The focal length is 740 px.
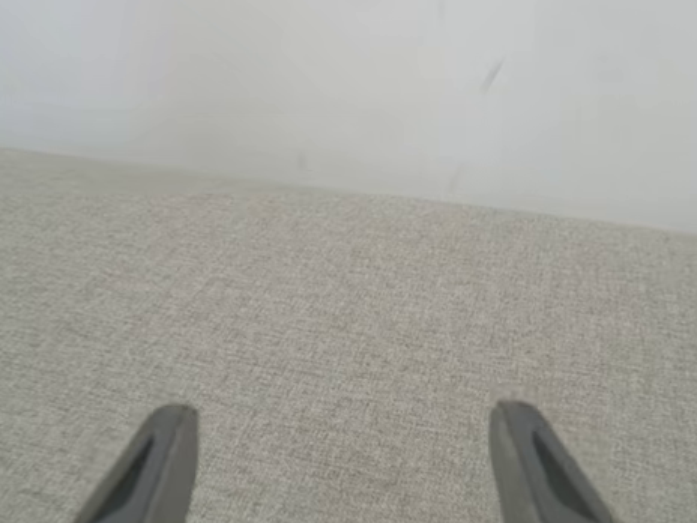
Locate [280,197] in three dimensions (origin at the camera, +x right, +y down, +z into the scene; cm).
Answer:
(-2.8, -2.6, 31.3)

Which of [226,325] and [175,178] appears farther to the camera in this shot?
[175,178]

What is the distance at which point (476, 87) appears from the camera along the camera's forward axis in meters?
0.426

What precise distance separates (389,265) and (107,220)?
113mm

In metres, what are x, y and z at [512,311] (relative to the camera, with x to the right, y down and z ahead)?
(0.053, 0.016, 0.236)

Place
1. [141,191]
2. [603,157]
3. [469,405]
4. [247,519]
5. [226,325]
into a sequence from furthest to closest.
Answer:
[603,157]
[141,191]
[226,325]
[469,405]
[247,519]

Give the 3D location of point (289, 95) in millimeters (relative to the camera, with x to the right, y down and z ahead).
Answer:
(-36, -100, 462)

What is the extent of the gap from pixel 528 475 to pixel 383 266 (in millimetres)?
172

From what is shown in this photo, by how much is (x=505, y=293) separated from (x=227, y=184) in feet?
0.465

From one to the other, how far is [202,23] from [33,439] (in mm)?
322

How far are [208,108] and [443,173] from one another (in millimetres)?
155

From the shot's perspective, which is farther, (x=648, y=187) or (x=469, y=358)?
(x=648, y=187)

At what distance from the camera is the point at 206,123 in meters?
0.490

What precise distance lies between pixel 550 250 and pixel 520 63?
0.169 metres

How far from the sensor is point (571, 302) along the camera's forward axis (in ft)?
0.793

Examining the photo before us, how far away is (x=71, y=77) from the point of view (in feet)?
1.641

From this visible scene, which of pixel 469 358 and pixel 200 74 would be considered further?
pixel 200 74

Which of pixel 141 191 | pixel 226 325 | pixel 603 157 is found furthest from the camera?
pixel 603 157

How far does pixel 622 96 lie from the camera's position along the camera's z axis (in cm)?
40.4

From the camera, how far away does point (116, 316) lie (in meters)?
0.233

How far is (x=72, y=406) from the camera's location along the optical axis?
0.199 m

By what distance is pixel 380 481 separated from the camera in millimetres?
177

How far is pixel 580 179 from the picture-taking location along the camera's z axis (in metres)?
0.437
